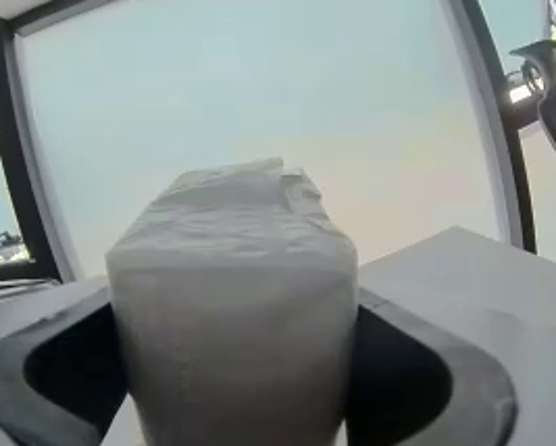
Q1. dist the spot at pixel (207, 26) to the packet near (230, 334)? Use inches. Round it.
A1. 43 inches

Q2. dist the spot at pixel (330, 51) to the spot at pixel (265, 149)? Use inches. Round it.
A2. 16 inches

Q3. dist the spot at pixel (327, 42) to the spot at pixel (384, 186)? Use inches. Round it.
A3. 22 inches

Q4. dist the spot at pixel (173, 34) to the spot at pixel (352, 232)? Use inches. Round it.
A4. 37 inches

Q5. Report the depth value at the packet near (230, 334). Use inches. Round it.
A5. 3 inches

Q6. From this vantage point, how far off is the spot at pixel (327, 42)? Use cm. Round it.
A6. 96 centimeters

